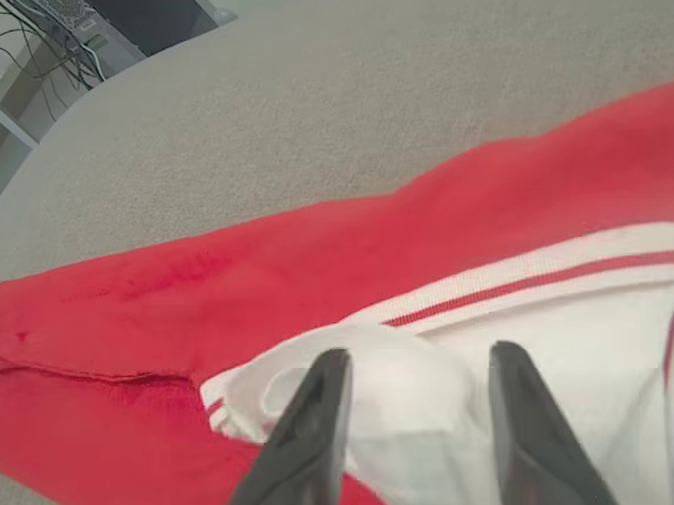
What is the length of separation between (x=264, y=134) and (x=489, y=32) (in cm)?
13.4

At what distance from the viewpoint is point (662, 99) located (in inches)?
6.57

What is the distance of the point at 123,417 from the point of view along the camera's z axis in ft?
0.85

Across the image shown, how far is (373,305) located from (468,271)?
3.4 centimetres

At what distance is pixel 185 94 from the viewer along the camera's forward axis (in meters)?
0.46

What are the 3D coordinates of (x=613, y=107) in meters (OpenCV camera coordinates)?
(0.087, -0.046, 0.173)

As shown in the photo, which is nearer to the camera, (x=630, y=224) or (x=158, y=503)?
(x=630, y=224)

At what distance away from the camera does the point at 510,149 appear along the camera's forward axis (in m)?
0.18

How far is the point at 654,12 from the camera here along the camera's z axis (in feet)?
0.67

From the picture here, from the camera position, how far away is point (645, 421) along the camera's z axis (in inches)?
5.17

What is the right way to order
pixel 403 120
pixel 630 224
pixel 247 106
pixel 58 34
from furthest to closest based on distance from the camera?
pixel 58 34
pixel 247 106
pixel 403 120
pixel 630 224

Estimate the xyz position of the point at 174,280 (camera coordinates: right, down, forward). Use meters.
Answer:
(-0.074, 0.013, 0.281)

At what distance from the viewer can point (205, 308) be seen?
0.800ft

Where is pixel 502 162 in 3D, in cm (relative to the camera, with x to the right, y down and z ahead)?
(5.3, -2.9, 18.2)

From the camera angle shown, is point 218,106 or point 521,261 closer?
point 521,261

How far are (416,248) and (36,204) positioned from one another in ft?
1.49

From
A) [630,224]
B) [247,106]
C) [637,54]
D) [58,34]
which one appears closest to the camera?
[630,224]

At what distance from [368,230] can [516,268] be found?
2.70 inches

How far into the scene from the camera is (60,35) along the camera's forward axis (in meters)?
1.24

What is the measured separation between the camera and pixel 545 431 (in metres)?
0.07

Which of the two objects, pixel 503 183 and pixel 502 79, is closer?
pixel 503 183

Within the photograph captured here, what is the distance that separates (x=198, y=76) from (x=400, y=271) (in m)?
0.34

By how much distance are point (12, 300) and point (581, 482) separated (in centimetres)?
40.4
